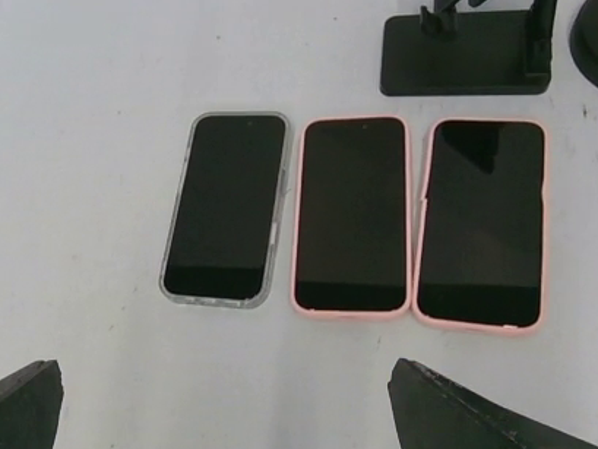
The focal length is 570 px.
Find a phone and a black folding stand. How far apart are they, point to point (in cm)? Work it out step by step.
Phone: pixel (483, 209), depth ≈ 36.0 cm
Black folding stand: pixel (442, 51), depth ≈ 41.5 cm
Difference in the image plane ≈ 12.5 cm
Depth difference = 41.5 − 36.0 = 5.5 cm
Straight-line distance = √(difference in the image plane² + depth difference²) = √(12.5² + 5.5²) = 13.7 cm
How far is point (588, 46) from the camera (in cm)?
38.4
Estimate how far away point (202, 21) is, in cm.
48.1
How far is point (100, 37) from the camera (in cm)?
49.9
